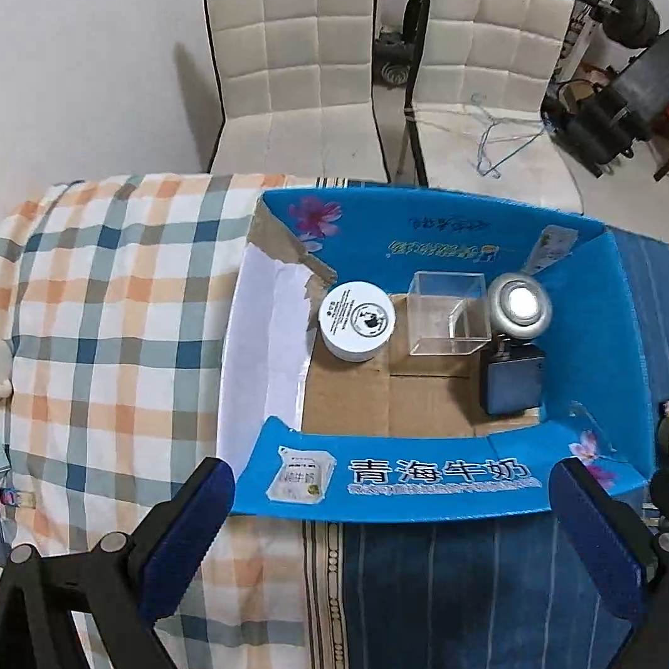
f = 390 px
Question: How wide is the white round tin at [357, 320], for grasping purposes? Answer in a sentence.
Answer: The estimated width of the white round tin at [357, 320] is 7 centimetres.

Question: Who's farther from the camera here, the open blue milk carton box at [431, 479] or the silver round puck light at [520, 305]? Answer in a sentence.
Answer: From the camera's viewpoint, the farther of the open blue milk carton box at [431, 479] and the silver round puck light at [520, 305] is the silver round puck light.

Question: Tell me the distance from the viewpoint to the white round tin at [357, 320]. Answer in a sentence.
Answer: The distance between the lens and the white round tin at [357, 320] is 34 centimetres.

